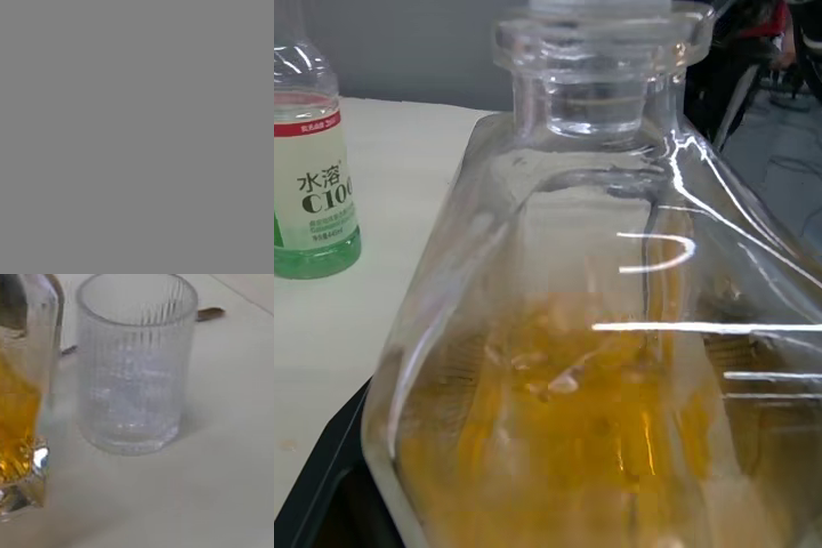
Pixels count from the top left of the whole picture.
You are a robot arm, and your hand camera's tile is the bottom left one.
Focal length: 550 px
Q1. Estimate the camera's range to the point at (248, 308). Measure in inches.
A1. 19.4 inches

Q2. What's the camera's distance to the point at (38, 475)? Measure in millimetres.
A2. 307 millimetres

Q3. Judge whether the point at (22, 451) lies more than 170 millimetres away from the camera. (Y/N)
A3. Y

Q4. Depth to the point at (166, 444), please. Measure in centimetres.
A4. 35.5 centimetres

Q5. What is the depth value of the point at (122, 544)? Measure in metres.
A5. 0.293 metres

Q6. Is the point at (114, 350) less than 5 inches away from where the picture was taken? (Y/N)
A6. N

